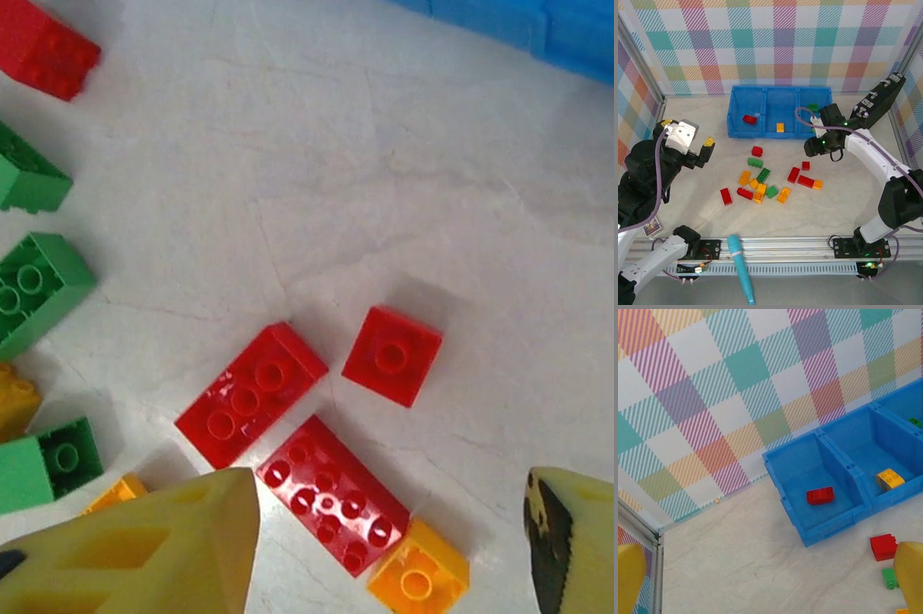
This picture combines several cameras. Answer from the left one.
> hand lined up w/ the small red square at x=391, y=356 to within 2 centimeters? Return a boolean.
false
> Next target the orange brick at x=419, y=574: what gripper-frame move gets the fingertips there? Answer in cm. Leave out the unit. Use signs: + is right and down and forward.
[+1.4, +12.6, +7.4]
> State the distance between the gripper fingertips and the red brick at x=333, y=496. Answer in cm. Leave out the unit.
13.8
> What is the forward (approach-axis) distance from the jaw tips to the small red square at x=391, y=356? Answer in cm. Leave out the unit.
11.1
